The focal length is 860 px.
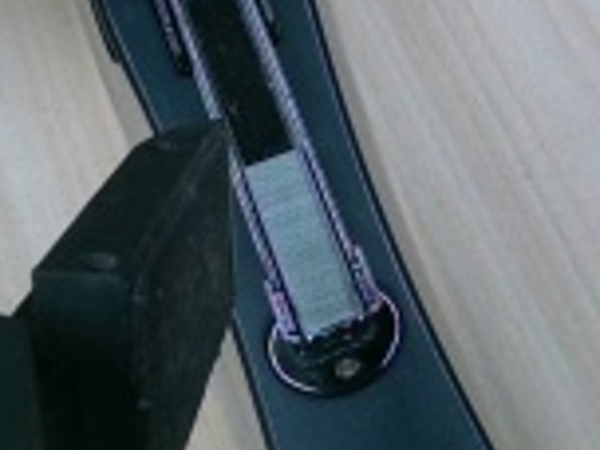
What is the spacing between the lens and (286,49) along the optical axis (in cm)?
20.7

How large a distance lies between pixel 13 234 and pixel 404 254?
0.091 metres

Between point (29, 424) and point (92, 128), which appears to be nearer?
point (29, 424)

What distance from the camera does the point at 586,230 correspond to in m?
0.200

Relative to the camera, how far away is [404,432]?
178mm

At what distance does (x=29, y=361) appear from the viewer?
0.227 feet

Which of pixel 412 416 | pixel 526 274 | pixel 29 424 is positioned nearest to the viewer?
pixel 29 424

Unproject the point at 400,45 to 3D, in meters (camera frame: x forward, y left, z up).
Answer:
(0.214, -0.026, 0.046)

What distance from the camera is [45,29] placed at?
22.2 cm

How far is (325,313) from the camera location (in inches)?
6.34

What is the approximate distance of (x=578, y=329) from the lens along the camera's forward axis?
0.195 metres

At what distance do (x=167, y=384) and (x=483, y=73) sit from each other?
15.3cm

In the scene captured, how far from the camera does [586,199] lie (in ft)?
0.662

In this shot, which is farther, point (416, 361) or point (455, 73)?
point (455, 73)

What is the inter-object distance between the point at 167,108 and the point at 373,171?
51 millimetres

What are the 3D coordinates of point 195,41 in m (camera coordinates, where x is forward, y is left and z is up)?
(0.181, 0.022, 0.039)

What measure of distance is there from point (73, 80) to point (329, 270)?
0.093 metres

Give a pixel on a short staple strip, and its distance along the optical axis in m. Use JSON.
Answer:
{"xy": [305, 230], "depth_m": 0.166}
